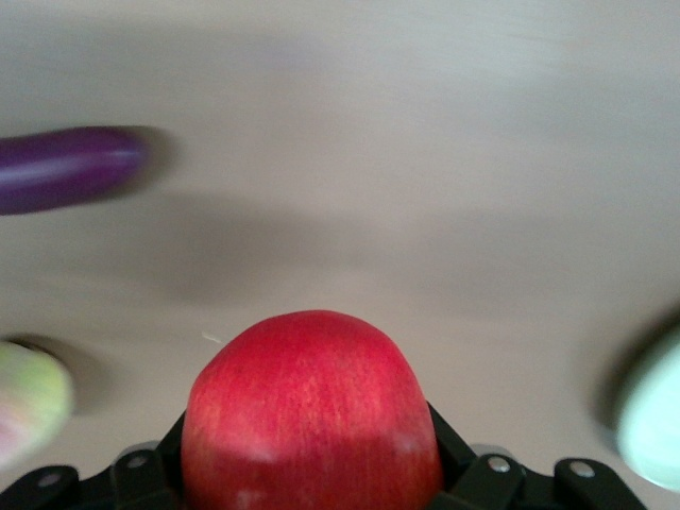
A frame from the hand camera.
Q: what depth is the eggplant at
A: about 21.3cm
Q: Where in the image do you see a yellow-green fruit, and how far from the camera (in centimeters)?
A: <27, 398>, 26.5cm
